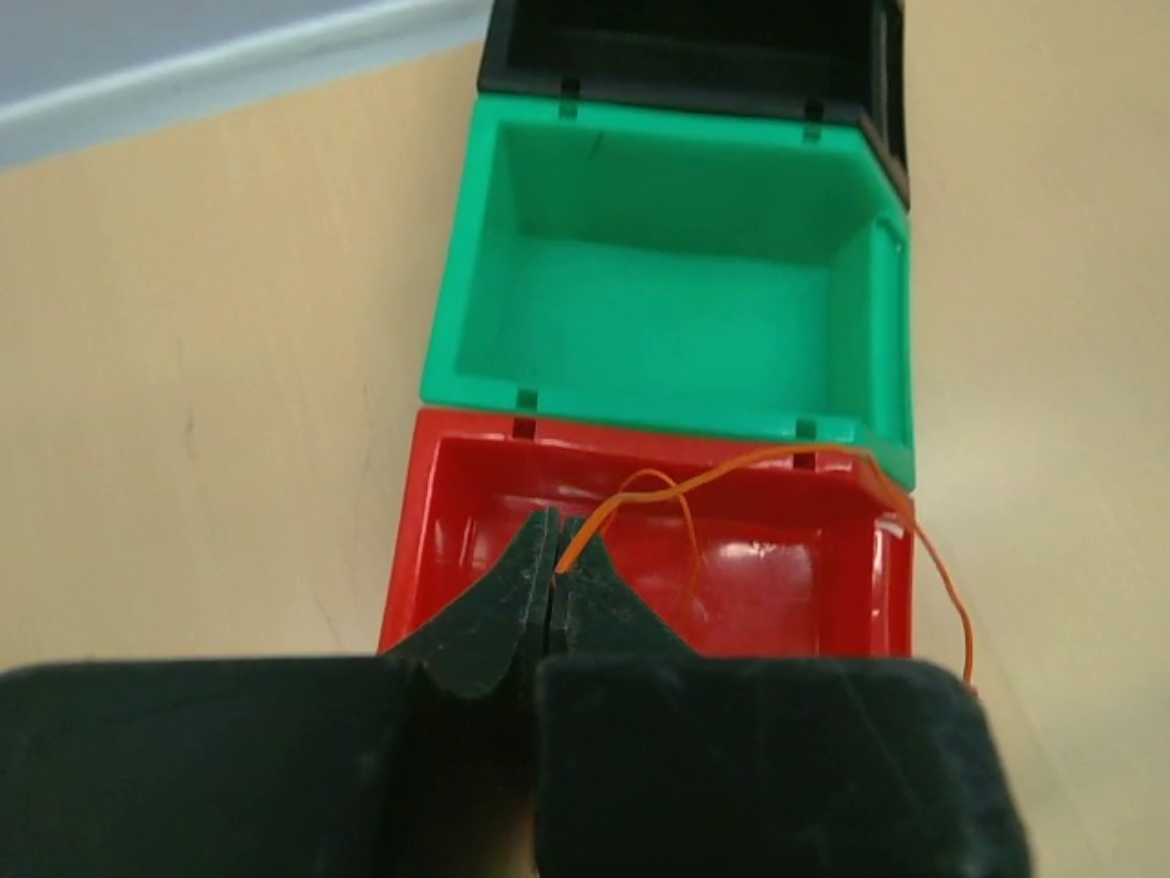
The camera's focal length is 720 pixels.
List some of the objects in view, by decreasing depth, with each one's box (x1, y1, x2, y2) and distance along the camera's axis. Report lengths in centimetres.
- black plastic bin: [479, 0, 909, 205]; 35.6 cm
- green plastic bin: [422, 95, 914, 488]; 32.5 cm
- red plastic bin: [380, 408, 914, 657]; 29.3 cm

